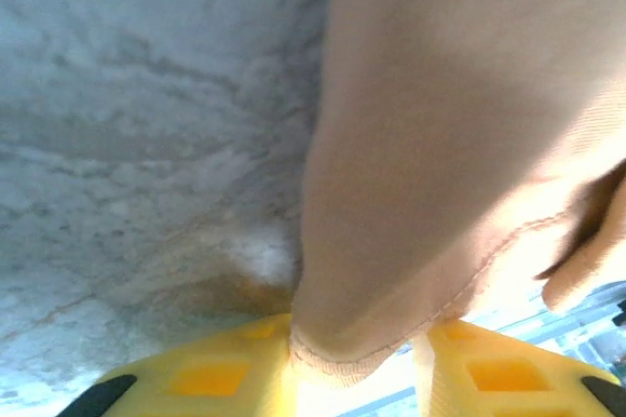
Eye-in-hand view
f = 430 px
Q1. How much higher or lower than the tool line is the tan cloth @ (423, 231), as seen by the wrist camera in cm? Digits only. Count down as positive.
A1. -3.7

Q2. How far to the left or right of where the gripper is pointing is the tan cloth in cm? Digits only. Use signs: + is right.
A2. 1.0

